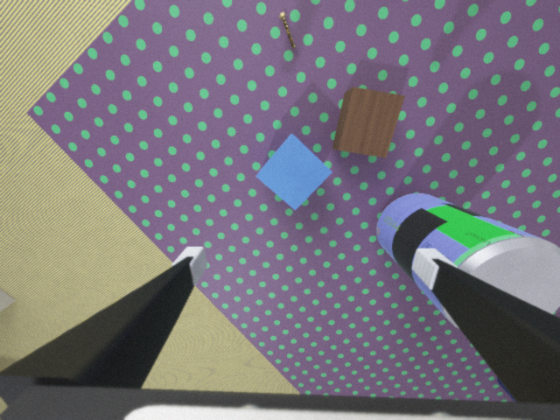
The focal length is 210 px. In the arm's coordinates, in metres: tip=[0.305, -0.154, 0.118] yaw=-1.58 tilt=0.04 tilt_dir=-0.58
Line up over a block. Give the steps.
Block: at (293, 172)
Where the gripper would land: (295, 197)
Error right in the image ≈ -0.004 m
Error up in the image ≈ 0.033 m
Image right, in the arm's axes = (cos(yaw), sin(yaw)) = (cos(-1.58), sin(-1.58)) = (-0.009, -1.000)
Image up, in the arm's axes = (-sin(yaw), cos(yaw)) = (1.000, -0.009)
Move = error right × image right + error up × image up = -0.004 × (-0.009, -1.000) + 0.033 × (1.000, -0.009) = (0.033, 0.004) m
New position = tip + move = (0.305, -0.154) + (0.033, 0.004) = (0.338, -0.150) m
Length of the move = √(0.033² + 0.004²) = 0.033 m
Lined up before moving (within 0.02 m)? 0.033 ≥ 0.02, so no
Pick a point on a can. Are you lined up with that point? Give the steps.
Can: at (472, 248)
Where the gripper would land: (295, 197)
Error right in the image ≈ 0.100 m
Error up in the image ≈ -0.004 m
Image right, in the arm's axes = (cos(yaw), sin(yaw)) = (cos(-1.58), sin(-1.58)) = (-0.009, -1.000)
Image up, in the arm's axes = (-sin(yaw), cos(yaw)) = (1.000, -0.009)
Move = error right × image right + error up × image up = 0.100 × (-0.009, -1.000) + (-0.004) × (1.000, -0.009) = (-0.005, -0.100) m
New position = tip + move = (0.305, -0.154) + (-0.005, -0.100) = (0.300, -0.254) m
Length of the move = √((-0.005)² + (-0.100)²) = 0.100 m
Lined up (within 0.02 m)? 0.100 ≥ 0.02, so no
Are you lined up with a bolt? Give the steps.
Bolt: at (287, 29)
Where the gripper would land: (295, 197)
Error right in the image ≈ -0.009 m
Error up in the image ≈ 0.145 m
Image right, in the arm's axes = (cos(yaw), sin(yaw)) = (cos(-1.58), sin(-1.58)) = (-0.009, -1.000)
Image up, in the arm's axes = (-sin(yaw), cos(yaw)) = (1.000, -0.009)
Move = error right × image right + error up × image up = -0.009 × (-0.009, -1.000) + 0.145 × (1.000, -0.009) = (0.145, 0.008) m
New position = tip + move = (0.305, -0.154) + (0.145, 0.008) = (0.450, -0.146) m
Length of the move = √(0.145² + 0.008²) = 0.145 m
Lined up (within 0.02 m)? 0.145 ≥ 0.02, so no
